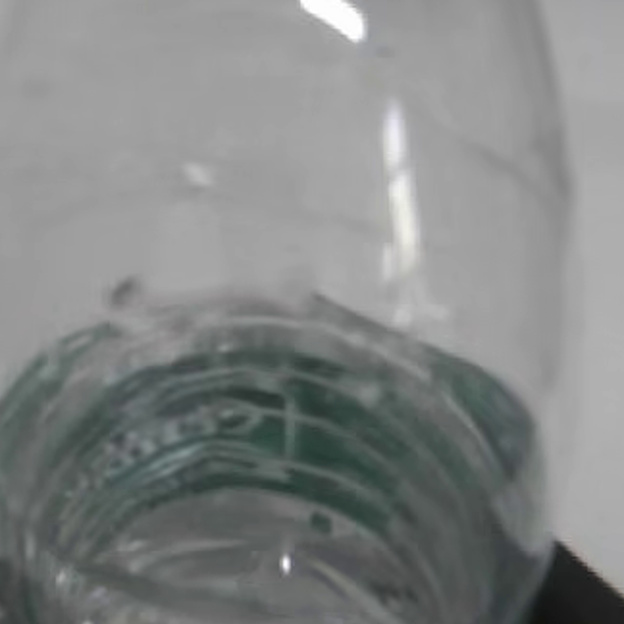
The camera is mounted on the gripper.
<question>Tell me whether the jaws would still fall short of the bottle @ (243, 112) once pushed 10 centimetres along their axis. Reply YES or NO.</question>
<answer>YES</answer>
